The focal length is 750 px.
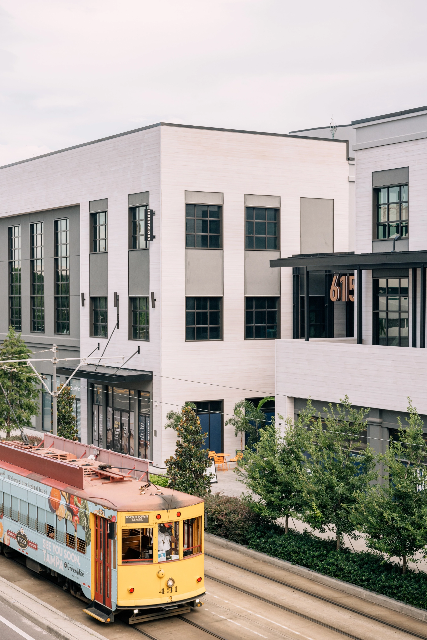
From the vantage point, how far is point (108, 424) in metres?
42.3

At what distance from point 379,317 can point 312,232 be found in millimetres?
11087

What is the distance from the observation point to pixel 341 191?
4262cm

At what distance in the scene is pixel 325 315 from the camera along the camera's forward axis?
4100cm

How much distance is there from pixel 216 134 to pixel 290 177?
4.89m

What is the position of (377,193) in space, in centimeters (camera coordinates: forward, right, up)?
(3170, 689, 531)

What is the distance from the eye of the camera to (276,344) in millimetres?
32938

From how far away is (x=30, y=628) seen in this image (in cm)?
1684

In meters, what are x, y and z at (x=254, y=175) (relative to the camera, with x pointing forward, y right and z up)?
(39.88, 2.19, 7.64)

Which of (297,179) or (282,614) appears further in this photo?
(297,179)

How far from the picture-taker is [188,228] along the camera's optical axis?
38.5 metres

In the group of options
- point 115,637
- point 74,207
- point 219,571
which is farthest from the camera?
point 74,207

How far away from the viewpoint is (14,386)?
41688 millimetres

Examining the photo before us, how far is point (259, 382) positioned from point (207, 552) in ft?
56.1

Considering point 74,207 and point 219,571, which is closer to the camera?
point 219,571

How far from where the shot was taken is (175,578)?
16.8 metres

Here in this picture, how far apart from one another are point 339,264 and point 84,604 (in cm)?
1749

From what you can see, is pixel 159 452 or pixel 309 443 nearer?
pixel 309 443

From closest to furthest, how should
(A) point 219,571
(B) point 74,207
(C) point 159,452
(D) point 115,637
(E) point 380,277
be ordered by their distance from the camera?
(D) point 115,637
(A) point 219,571
(E) point 380,277
(C) point 159,452
(B) point 74,207

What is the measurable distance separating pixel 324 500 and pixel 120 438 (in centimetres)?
2193

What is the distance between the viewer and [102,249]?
43094mm

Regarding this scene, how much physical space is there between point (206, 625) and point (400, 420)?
42.0ft

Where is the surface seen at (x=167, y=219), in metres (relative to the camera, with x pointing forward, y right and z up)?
(37.84, -2.29, 5.05)
